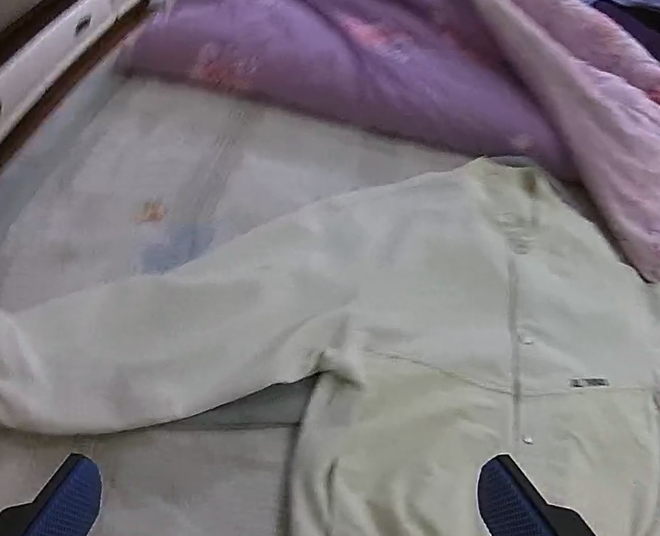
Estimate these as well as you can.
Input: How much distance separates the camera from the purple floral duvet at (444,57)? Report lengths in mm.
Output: 813 millimetres
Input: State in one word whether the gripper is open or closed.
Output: Open
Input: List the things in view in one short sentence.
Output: There is a pale jacket, a purple and pink floral cover, a light patterned sheet and two dark gripper fingertips.
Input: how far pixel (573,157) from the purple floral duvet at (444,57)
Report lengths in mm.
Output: 298 millimetres
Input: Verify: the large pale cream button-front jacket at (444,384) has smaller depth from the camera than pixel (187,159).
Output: yes
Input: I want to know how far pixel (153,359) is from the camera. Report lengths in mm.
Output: 461 millimetres
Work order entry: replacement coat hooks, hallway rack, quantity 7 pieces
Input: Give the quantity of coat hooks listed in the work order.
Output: 7 pieces
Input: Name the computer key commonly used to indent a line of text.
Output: The Tab key
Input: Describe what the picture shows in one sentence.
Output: A pale cream jacket is spread out on a light patterned sheet, with a bunched purple and pink floral cover behind it and two dark gripper fingertips at the bottom edge.
